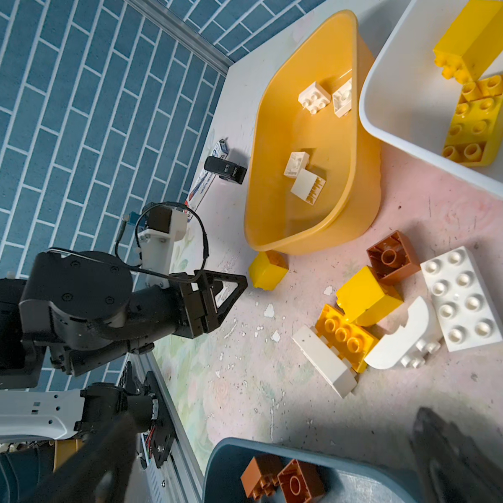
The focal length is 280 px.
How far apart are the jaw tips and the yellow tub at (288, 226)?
Close to 0.304 metres.
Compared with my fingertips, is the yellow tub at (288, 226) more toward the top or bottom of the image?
The yellow tub at (288, 226) is closer to the top edge than the fingertips.
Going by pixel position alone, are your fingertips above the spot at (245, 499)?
Yes.
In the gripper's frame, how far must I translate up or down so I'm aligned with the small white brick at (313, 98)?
Go 0.101 metres up.
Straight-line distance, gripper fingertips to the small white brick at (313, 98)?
Close to 0.394 metres.
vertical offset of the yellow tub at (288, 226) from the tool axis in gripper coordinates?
The gripper should go 0.043 metres down.
